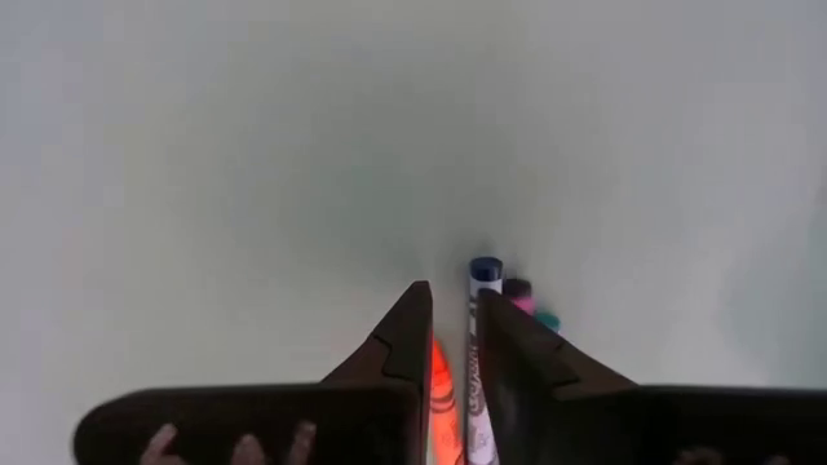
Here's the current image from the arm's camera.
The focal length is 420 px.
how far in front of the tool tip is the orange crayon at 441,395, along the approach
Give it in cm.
0.8
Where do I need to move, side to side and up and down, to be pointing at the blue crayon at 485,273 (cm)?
right: 0.8, up: 0.6
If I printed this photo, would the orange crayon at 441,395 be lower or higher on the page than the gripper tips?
lower
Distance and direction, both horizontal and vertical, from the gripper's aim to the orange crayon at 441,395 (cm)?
left: 0.4, down: 3.6
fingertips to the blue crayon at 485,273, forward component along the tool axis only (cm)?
0.8
